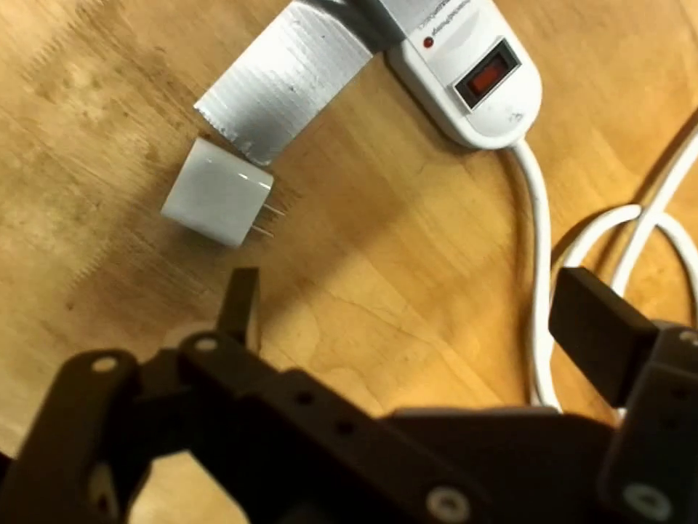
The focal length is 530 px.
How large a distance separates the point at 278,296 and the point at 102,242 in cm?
10.1

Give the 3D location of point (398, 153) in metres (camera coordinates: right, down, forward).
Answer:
(0.028, -0.062, 0.306)

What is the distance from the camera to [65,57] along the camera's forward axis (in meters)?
0.25

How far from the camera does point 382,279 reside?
328 mm

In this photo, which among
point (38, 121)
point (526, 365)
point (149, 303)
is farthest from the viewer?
point (526, 365)

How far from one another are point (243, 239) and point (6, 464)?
19.1cm

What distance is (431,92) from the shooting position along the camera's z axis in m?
0.27

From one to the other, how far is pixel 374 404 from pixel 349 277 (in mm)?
92

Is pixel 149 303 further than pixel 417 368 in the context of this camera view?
No

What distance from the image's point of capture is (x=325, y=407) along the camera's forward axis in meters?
0.09

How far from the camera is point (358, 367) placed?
0.34 metres

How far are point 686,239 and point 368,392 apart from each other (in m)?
0.23

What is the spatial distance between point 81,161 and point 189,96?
6.3cm

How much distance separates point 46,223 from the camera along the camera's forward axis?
266mm

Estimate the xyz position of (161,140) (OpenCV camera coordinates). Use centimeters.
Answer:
(-9.7, -6.2, 27.0)

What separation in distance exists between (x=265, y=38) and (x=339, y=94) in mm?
48

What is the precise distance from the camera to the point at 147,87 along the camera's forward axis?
0.26 meters

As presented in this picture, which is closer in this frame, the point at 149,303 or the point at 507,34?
the point at 507,34

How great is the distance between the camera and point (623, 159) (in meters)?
0.35

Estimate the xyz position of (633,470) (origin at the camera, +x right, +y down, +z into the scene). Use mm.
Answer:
(38, 28, 74)

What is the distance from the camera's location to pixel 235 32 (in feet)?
0.87

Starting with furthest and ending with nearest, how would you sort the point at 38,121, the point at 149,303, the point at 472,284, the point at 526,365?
the point at 526,365
the point at 472,284
the point at 149,303
the point at 38,121
